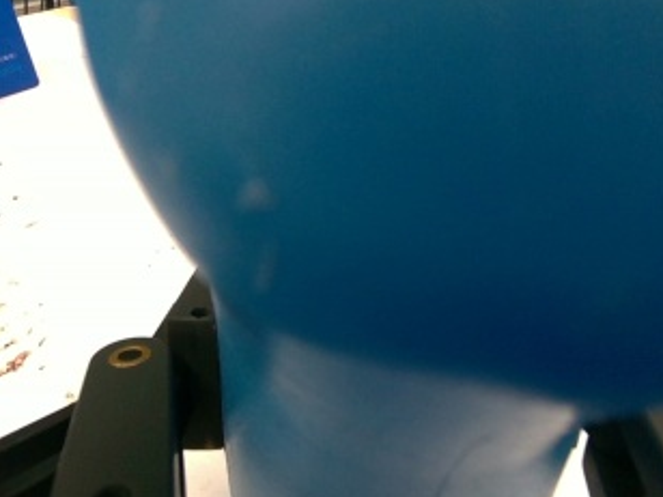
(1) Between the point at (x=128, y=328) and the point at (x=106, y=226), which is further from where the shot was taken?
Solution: I think the point at (x=106, y=226).
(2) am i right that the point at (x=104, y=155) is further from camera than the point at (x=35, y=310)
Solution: yes
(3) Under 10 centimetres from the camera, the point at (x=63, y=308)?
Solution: no
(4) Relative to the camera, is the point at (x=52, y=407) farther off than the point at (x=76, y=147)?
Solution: no
